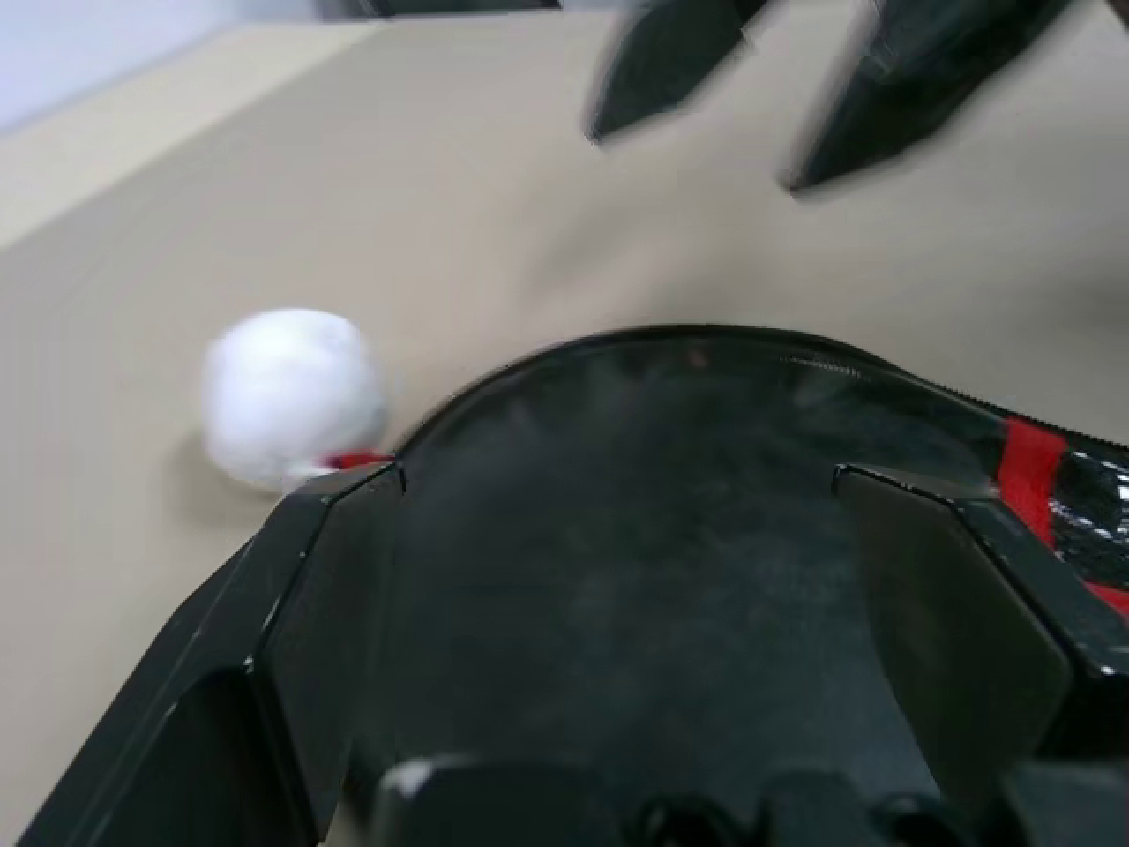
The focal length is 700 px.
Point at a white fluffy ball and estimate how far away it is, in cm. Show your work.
Pixel: (291, 380)
Opposite edges: (204, 434), (371, 358)
Size in the image = sqrt((371 - 204)^2 + (434 - 358)^2) = 183 px
Real size: about 5.7 cm
Depth = focal length * real size / size in the image = 700 * 5.7 / 183 = 21.8 cm
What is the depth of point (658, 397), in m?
0.220
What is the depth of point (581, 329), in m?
0.275
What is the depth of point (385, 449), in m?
0.234
